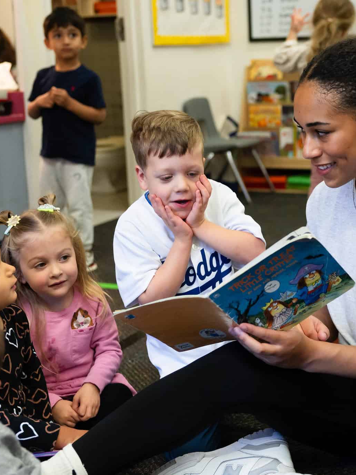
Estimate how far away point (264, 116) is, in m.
5.164
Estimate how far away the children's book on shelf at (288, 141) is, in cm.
510.2
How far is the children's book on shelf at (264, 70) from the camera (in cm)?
511.7
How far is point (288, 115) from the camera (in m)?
5.059
